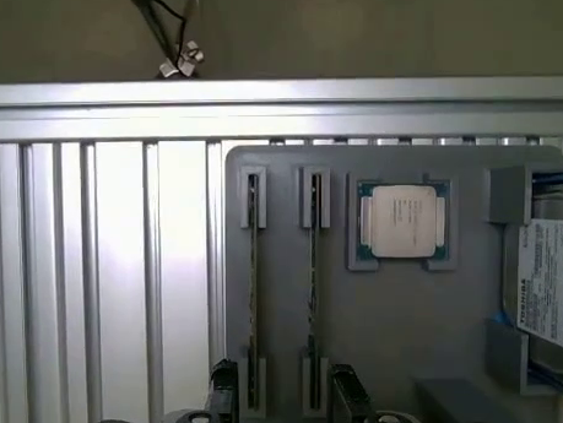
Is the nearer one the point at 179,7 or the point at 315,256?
the point at 315,256

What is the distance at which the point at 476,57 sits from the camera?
1.214 meters

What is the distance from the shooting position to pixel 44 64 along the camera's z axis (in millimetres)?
1135

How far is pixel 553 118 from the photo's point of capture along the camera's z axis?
319 mm

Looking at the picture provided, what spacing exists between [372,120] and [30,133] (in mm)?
214

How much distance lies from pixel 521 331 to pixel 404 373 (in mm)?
70

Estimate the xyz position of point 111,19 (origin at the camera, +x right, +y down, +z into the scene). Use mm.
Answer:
(-414, -468, 1153)

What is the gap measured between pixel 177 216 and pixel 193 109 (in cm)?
6.8

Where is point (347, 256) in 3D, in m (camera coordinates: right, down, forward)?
(0.039, 0.027, 0.293)

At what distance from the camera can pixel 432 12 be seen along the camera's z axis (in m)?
1.210

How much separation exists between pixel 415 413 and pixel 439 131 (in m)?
0.175

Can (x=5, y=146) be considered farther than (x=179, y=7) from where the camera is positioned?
No

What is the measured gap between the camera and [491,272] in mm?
305

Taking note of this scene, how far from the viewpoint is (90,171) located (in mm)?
297

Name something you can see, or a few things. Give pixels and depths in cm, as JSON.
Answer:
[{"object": "tray", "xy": [384, 339], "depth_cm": 29.9}, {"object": "ram", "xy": [312, 288], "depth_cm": 29.0}, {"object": "processor chip", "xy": [401, 223], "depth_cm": 28.7}]

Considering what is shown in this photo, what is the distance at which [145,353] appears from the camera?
0.298 metres

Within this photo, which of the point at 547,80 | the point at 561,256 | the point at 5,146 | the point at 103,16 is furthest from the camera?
the point at 103,16

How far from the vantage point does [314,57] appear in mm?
1180
